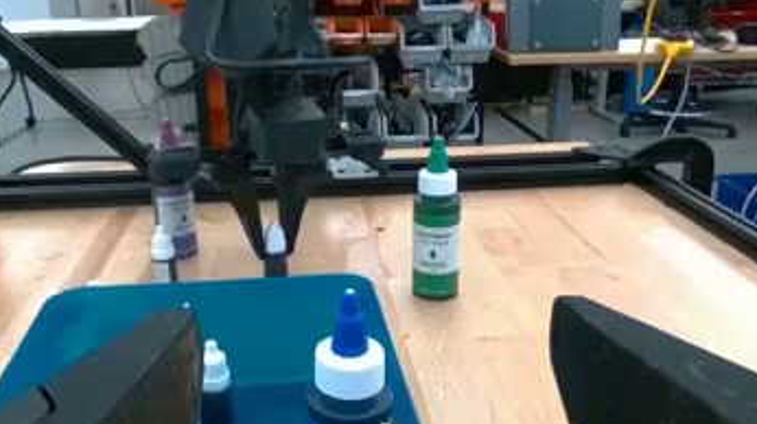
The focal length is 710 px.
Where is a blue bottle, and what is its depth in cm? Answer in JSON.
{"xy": [348, 394], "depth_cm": 26.8}
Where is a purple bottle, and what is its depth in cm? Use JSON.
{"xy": [173, 202], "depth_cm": 60.4}
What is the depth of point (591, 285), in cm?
54.7
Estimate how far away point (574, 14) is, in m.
2.188
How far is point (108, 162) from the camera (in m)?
0.852
